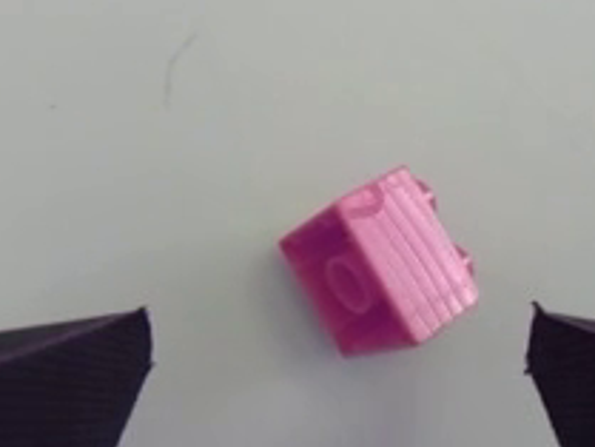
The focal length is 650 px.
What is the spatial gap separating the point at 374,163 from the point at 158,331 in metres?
0.069

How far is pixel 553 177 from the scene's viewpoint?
147 millimetres

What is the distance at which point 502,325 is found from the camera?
150 mm

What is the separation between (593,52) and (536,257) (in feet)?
0.175

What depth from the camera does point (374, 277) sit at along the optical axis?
0.125 metres

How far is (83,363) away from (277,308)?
0.068 meters

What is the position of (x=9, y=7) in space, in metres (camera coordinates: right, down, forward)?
(-0.085, -0.061, 0.167)

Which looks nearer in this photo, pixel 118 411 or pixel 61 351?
pixel 61 351

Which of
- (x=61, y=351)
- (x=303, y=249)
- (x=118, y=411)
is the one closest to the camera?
(x=61, y=351)

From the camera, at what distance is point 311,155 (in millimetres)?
155

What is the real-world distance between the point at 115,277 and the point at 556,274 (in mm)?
111

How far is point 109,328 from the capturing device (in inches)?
4.14

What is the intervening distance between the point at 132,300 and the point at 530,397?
0.103 m

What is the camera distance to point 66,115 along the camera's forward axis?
16.4 cm

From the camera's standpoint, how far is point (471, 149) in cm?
15.0

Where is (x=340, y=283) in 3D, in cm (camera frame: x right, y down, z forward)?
(0.9, 1.3, 13.4)

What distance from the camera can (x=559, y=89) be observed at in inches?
5.77

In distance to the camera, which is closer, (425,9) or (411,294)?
(411,294)

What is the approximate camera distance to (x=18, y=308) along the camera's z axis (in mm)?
167

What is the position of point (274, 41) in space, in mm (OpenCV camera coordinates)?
(-6, -45, 156)

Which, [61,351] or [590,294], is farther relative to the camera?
[590,294]

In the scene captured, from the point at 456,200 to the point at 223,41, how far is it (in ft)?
0.231

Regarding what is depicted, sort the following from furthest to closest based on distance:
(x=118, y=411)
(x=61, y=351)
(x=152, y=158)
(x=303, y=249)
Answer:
(x=152, y=158)
(x=303, y=249)
(x=118, y=411)
(x=61, y=351)
